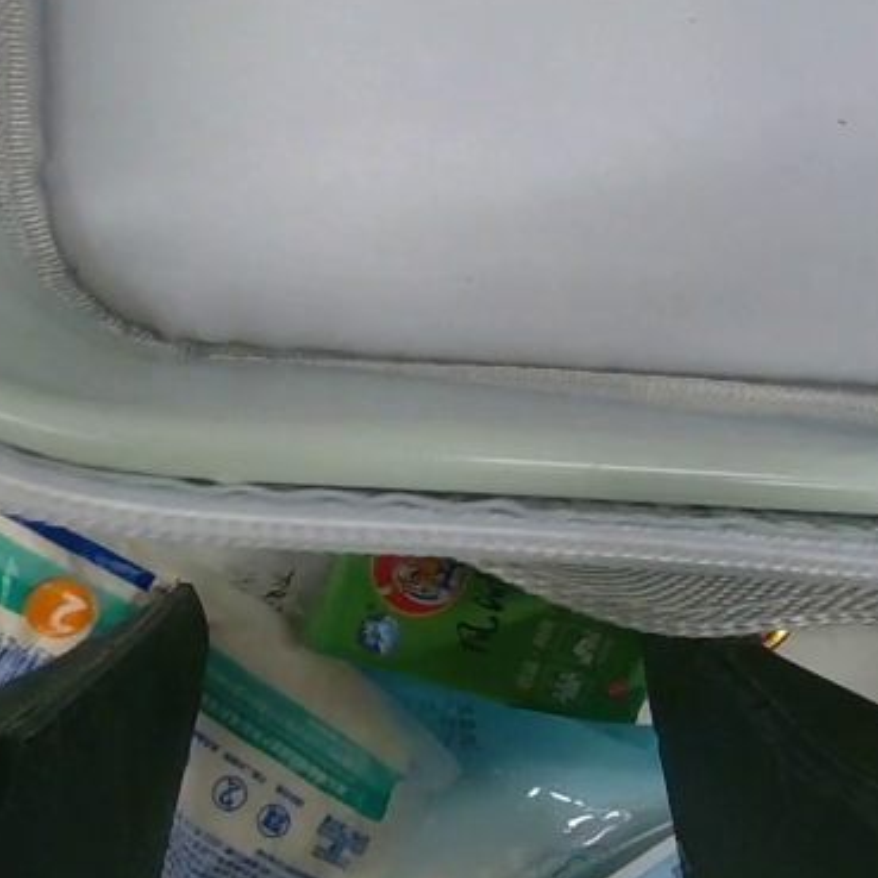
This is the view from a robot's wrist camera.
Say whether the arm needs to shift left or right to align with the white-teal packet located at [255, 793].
left
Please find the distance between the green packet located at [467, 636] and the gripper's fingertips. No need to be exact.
around 1 centimeter
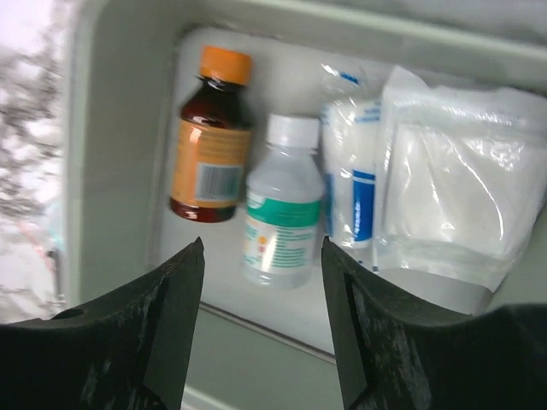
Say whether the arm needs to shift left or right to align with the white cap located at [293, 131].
right
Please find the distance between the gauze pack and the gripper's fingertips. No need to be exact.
around 11 centimeters
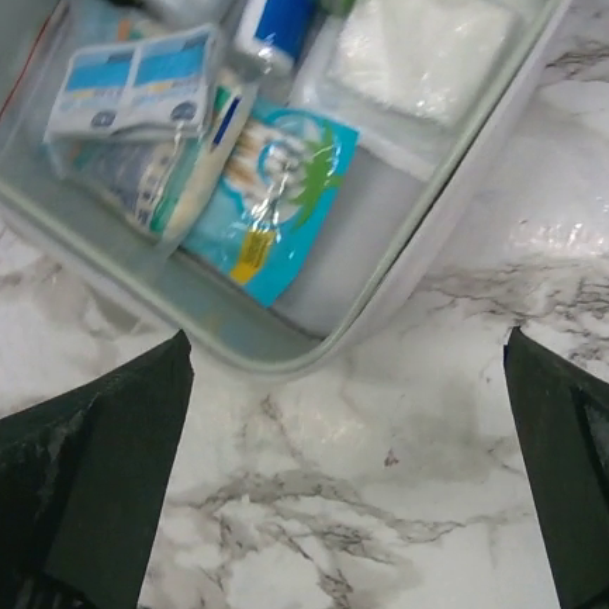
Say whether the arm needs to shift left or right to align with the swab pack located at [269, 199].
left
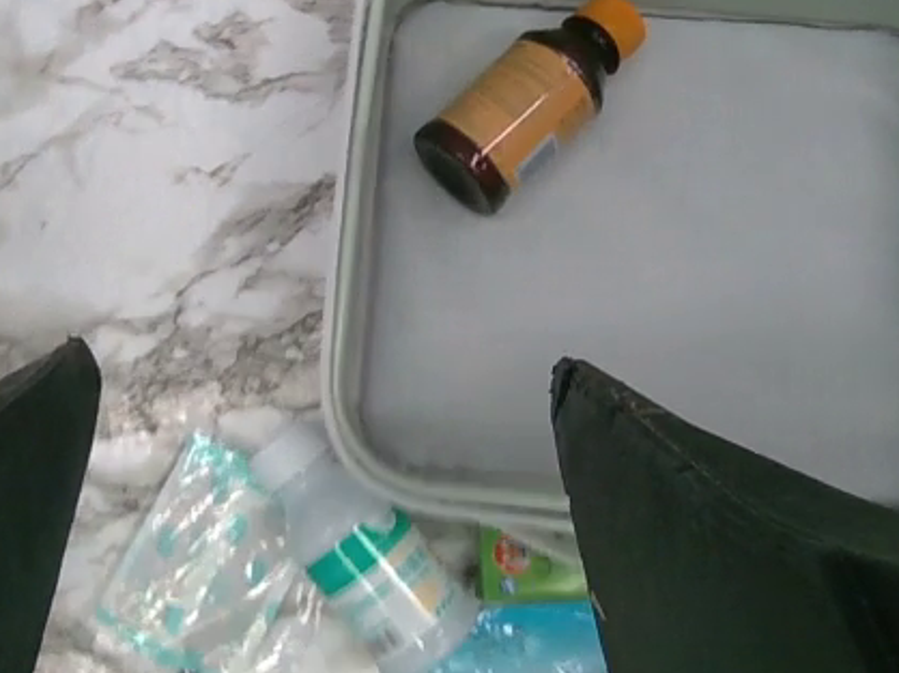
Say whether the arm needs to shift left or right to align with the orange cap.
right
